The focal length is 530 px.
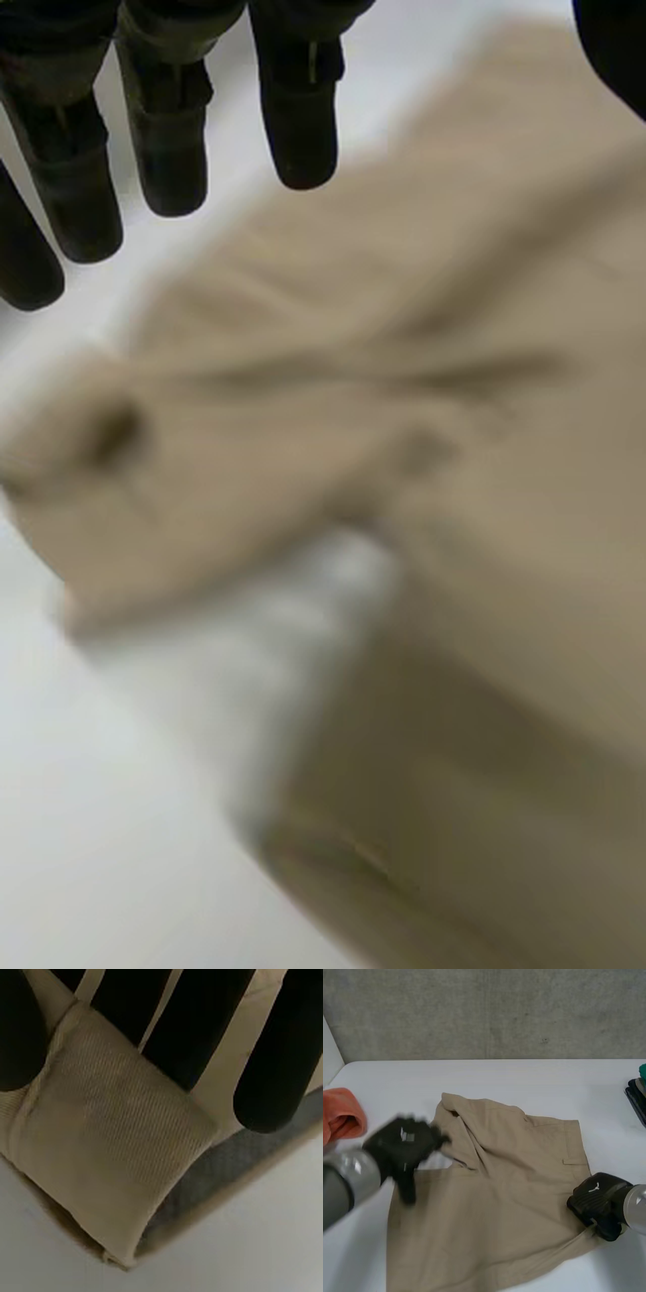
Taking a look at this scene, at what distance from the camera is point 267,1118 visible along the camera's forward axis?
0.416 ft

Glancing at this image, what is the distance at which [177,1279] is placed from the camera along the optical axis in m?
0.16

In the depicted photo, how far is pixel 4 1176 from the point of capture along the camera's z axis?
0.501 ft

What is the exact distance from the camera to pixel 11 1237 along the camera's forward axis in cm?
14.8

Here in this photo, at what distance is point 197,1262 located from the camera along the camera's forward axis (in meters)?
0.17

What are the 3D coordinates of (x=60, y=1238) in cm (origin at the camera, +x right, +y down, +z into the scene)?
(-3.0, 3.2, 15.3)

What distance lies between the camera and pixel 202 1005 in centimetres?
13.2

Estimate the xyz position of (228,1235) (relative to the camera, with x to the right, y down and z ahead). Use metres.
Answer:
(0.021, 0.033, 0.174)

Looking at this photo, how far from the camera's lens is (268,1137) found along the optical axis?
0.19m

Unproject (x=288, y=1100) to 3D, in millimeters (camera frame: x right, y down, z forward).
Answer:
(29, -7, 126)

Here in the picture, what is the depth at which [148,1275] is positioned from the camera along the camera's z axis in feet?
0.53

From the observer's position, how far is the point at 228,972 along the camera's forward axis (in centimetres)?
13.1
